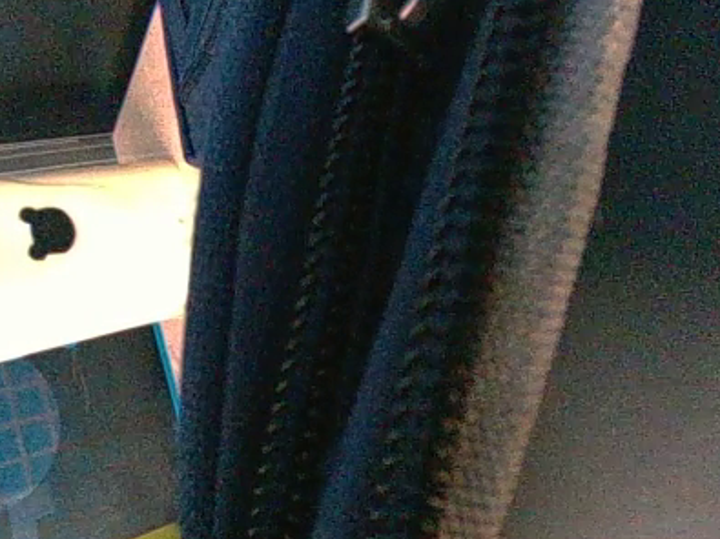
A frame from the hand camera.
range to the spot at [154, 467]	781 mm
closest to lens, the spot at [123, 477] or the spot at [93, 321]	the spot at [93, 321]
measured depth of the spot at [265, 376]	64 mm
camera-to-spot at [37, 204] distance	526 mm
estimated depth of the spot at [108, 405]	776 mm
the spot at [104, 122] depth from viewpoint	788 mm
